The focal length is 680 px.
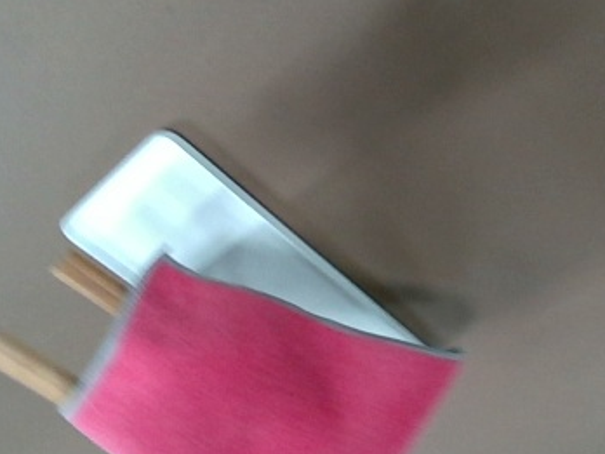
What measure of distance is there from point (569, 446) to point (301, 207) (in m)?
0.30

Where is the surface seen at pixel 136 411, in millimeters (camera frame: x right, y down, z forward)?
(-77, 87, 327)

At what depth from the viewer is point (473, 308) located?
436mm

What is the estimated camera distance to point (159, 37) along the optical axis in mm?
357

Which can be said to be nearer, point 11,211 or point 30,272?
point 11,211

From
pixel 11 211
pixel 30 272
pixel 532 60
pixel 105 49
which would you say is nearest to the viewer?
pixel 532 60

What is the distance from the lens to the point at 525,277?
16.38 inches

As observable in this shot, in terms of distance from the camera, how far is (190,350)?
12.95 inches

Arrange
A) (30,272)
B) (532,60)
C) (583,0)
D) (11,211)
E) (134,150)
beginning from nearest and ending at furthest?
1. (583,0)
2. (532,60)
3. (134,150)
4. (11,211)
5. (30,272)

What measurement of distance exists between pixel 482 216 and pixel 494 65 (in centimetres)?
9.5

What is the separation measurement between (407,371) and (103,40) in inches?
9.48

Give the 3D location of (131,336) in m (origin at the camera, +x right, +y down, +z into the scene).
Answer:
(-0.077, 0.050, 0.317)

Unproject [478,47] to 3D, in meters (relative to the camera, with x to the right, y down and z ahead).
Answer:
(0.090, -0.091, 0.334)

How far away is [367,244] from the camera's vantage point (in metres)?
0.42

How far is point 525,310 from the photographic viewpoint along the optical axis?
0.43 meters

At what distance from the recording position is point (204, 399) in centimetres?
33.6

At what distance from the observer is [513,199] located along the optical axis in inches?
15.10

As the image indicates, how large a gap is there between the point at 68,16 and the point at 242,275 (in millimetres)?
181

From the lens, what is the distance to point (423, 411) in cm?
38.4

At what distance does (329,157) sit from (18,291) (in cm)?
24.3

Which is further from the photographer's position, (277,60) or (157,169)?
(157,169)

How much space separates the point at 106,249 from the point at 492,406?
29.4cm
